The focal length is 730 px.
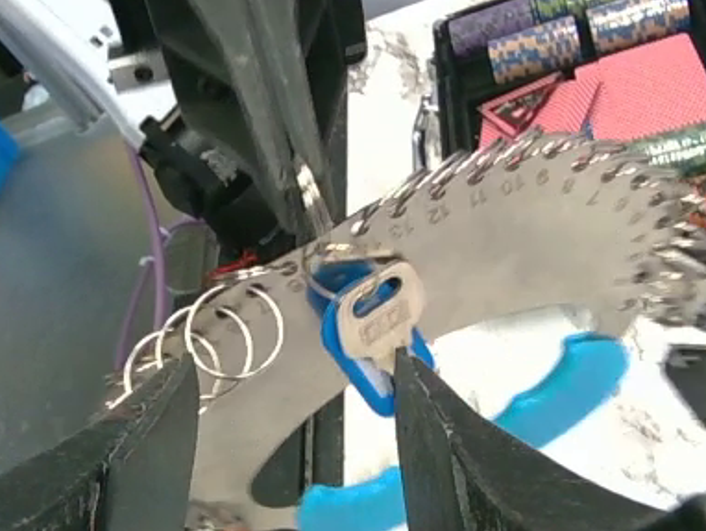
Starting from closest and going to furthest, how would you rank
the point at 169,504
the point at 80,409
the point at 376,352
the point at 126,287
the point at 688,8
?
1. the point at 169,504
2. the point at 376,352
3. the point at 688,8
4. the point at 80,409
5. the point at 126,287

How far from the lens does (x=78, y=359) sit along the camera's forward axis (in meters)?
0.621

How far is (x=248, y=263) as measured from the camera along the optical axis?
59.6 cm

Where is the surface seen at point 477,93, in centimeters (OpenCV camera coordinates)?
(10.0, -13.8, 59.0)

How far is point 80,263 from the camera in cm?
69.8

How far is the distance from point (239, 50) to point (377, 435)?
34.9 cm

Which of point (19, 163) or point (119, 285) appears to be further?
point (19, 163)

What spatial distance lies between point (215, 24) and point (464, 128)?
42.7 cm

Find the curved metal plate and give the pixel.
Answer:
[523,245]

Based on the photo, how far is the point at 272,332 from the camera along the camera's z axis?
6.78 inches

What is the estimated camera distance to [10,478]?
86mm

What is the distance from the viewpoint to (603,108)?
1.710 ft

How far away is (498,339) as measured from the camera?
477 mm

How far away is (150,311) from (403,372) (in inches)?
20.24

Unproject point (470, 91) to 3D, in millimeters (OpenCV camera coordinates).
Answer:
(95, -140, 594)

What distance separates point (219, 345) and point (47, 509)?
0.098 metres

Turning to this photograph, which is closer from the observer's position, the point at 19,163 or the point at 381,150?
the point at 381,150

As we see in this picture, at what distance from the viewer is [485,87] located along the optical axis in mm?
590
